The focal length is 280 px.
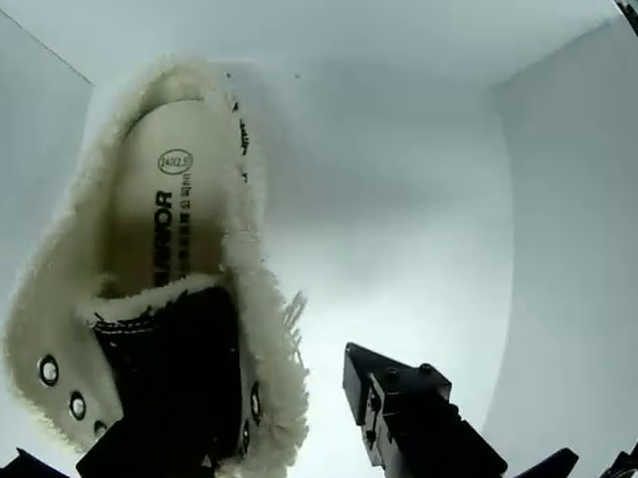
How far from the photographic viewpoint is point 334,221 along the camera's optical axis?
5.77 inches

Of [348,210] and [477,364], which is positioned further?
[477,364]

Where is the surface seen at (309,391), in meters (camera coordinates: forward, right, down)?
(0.145, -0.004, 0.088)

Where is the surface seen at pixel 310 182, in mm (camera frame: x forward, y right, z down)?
(144, -4, -29)

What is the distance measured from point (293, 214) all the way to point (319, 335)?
2.60 inches

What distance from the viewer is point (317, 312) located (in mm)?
145

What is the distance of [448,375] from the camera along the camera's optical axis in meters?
0.165

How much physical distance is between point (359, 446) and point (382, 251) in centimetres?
13.5

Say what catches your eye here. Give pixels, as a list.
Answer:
- shoe [177, 267]

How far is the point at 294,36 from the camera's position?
123mm

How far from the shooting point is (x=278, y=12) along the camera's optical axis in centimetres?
10.2

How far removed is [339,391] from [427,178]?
0.446 ft

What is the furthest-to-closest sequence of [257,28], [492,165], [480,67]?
[492,165], [480,67], [257,28]

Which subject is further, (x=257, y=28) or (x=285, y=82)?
(x=285, y=82)

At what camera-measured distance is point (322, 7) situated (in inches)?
3.96

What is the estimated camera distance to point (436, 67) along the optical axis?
0.148 m

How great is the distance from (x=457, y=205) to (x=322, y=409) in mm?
151

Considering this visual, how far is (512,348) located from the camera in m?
0.179
